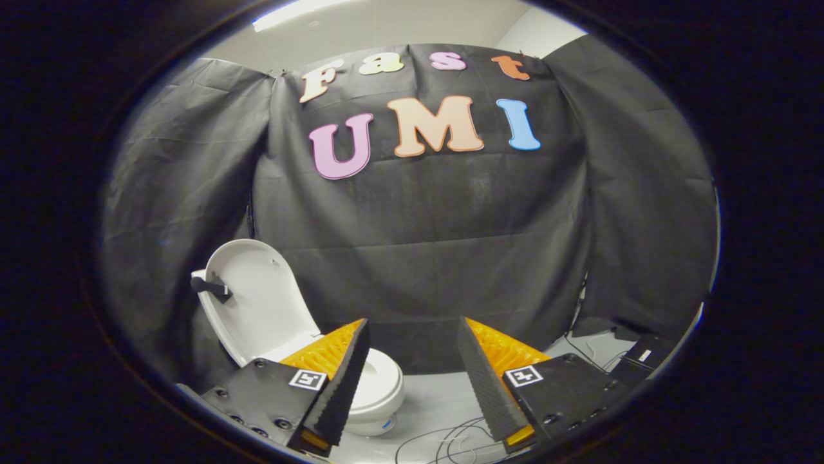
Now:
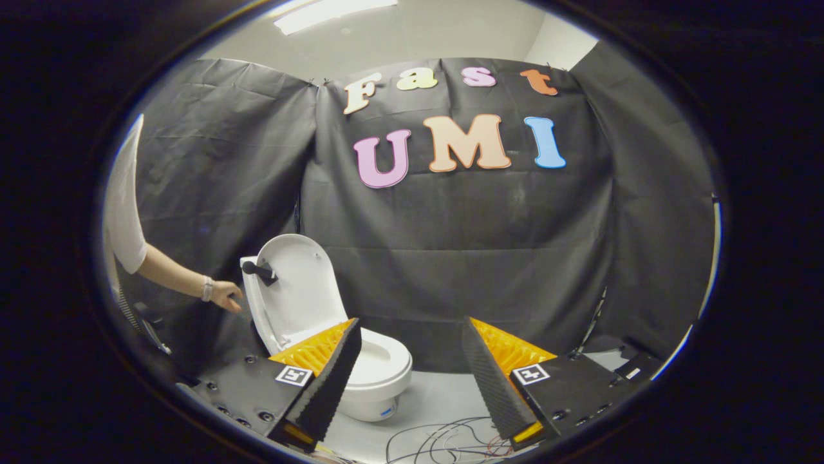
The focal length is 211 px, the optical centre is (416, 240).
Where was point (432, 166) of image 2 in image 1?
[398, 151]
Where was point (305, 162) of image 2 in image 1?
[256, 157]
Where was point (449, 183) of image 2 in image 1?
[416, 169]
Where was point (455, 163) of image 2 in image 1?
[423, 146]
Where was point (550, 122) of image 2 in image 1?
[523, 105]
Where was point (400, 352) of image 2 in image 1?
[385, 364]
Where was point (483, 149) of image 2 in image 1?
[454, 131]
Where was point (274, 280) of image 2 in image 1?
[228, 295]
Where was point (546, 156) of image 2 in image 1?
[520, 138]
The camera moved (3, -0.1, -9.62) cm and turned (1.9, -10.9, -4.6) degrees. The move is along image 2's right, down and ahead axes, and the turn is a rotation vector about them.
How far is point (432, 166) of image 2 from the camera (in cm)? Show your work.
Match in image 1: (398, 151)
Lens distortion: too large to triangulate
Estimated depth ≈ 81.0 cm
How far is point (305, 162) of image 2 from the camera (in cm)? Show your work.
Match in image 1: (256, 157)
Lens distortion: too large to triangulate
Estimated depth ≈ 97.6 cm
